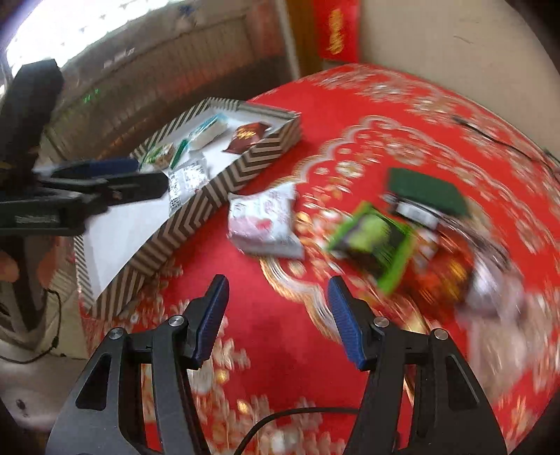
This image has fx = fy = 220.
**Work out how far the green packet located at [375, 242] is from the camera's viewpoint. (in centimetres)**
13.4 centimeters.

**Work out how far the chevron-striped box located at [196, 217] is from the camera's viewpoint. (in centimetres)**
19.9 centimeters.

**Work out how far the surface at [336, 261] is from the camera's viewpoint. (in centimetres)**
16.4 centimeters.

